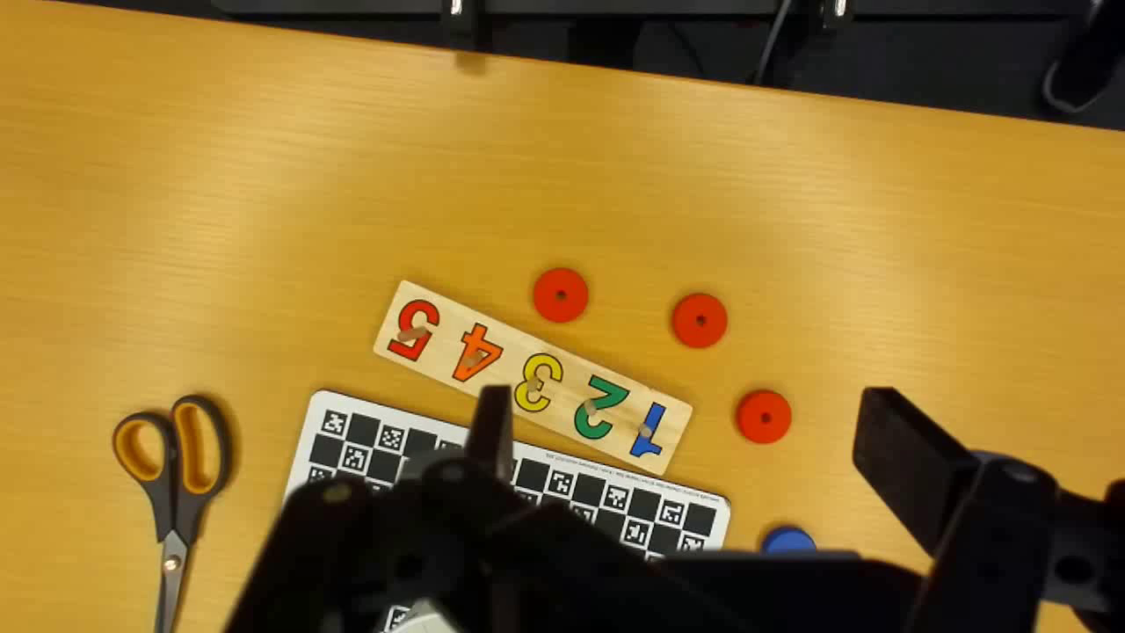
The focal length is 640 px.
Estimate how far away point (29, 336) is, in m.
0.441
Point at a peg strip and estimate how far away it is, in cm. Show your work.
Location: (563, 395)
Endpoints: (386, 314), (678, 443)
Apparent size = √((678 - 386)² + (443 - 314)²) = 319 px
Real size ≈ 21.8 cm
Depth = focal length · real size / apparent size = 640 · 21.8 / 319 = 43.7 cm
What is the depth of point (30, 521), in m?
0.448
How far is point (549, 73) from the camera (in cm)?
43.8
